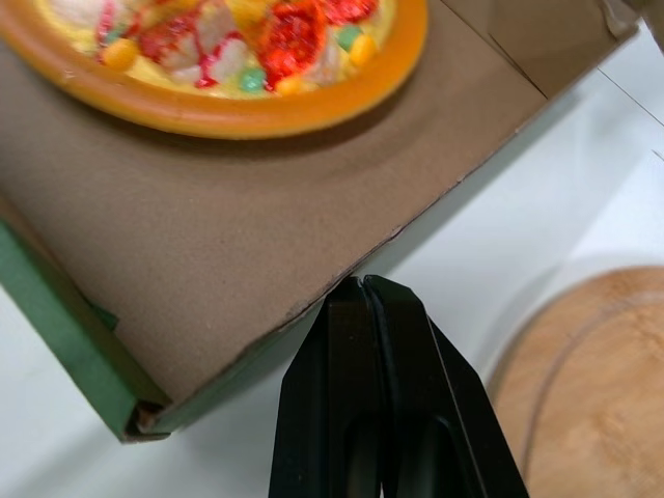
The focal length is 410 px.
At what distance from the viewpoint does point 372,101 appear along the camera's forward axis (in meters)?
0.148

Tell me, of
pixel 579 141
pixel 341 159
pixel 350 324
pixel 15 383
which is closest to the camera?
pixel 350 324

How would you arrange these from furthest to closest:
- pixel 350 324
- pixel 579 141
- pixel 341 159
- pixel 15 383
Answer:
pixel 579 141 > pixel 341 159 > pixel 15 383 > pixel 350 324

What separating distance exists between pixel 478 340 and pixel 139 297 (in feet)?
0.389

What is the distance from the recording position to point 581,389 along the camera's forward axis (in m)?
0.144

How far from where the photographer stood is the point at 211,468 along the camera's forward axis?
0.116 meters

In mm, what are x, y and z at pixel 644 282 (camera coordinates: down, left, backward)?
(14, -135, -172)

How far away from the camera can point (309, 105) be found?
0.139 m

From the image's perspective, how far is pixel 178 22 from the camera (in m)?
0.133

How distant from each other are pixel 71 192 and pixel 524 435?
16.6 cm

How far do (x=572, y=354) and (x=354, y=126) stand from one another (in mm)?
120

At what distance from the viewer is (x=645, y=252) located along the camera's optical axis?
7.57 inches

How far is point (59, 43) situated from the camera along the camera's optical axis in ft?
0.407

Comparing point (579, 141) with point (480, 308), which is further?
point (579, 141)

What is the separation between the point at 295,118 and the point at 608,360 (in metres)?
0.147

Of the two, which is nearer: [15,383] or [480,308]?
[15,383]

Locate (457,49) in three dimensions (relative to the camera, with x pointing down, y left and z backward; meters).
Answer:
(-0.098, -0.061, -0.195)

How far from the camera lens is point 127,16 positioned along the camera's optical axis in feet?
0.430

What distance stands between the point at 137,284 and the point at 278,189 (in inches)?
2.17

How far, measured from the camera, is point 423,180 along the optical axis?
160mm

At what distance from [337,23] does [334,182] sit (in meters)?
0.062

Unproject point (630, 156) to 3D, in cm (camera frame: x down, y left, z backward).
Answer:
(-5.3, -16.5, -22.1)

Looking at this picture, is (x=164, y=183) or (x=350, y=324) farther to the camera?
(x=164, y=183)
